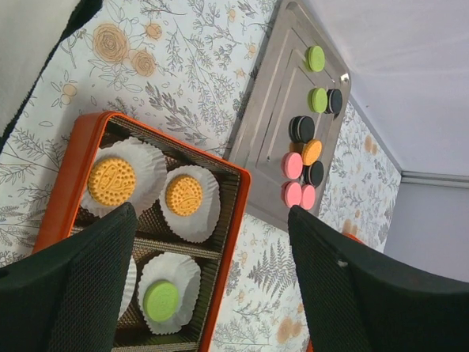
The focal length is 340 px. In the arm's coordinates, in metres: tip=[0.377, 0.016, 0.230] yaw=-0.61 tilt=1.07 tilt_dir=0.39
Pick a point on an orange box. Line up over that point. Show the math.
Orange box: pixel (66, 181)
Spot straight below the gripper: (43, 177)
Offset right in the picture ≈ 0.011 m
Offset up in the picture ≈ -0.002 m
Picture right, in the arm's axes = (cos(yaw), sin(yaw)) = (cos(-0.61), sin(-0.61)) = (0.820, -0.573)
Picture up, in the arm's axes = (-sin(yaw), cos(yaw)) = (0.573, 0.820)
Move = offset right * picture right + offset up * picture up = 0.011 * (0.820, -0.573) + (-0.002) * (0.573, 0.820) = (0.008, -0.008) m
Target = tip + move = (0.377, 0.016) + (0.008, -0.008) = (0.385, 0.008) m
Length of the move = sqrt(0.008^2 + (-0.008)^2) = 0.011 m
Lined up to begin with (within 0.02 m)? 0.011 < 0.02, so yes
